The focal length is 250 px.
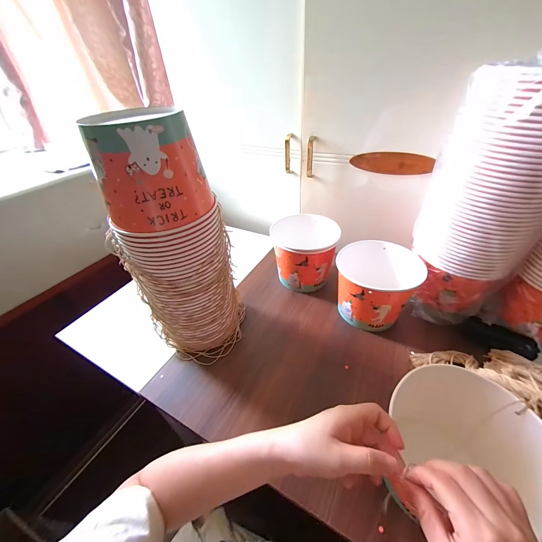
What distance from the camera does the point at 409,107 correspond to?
596 millimetres

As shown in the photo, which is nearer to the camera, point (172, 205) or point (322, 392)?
point (172, 205)

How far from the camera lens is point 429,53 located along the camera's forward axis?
1.724 ft

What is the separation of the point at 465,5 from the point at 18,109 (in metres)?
1.760

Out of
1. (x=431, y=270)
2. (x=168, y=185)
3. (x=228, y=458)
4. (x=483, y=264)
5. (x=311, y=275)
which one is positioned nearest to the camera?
(x=228, y=458)

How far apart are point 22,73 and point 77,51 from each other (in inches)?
12.12

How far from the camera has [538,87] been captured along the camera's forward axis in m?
0.290

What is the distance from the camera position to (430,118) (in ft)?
1.934

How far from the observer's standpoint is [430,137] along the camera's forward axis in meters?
0.607

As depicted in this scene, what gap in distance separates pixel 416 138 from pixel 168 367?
2.562 feet

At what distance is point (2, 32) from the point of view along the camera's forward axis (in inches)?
40.73

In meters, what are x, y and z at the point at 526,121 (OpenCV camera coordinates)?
(0.317, -0.186, 0.310)

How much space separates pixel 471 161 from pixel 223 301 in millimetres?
473

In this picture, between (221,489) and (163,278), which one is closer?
(221,489)

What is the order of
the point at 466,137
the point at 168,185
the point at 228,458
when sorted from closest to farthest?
the point at 228,458 < the point at 168,185 < the point at 466,137

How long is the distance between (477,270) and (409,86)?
0.445m

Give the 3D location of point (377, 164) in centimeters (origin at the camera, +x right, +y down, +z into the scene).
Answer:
(26.0, -26.0, 61.0)

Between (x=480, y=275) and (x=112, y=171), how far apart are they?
60.4 centimetres

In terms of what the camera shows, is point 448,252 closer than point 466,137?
No

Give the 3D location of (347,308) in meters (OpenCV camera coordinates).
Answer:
(0.164, 0.081, 0.532)

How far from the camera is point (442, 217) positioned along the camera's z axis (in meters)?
0.460

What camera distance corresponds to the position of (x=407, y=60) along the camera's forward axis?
54.5 centimetres

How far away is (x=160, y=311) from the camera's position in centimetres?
46.2
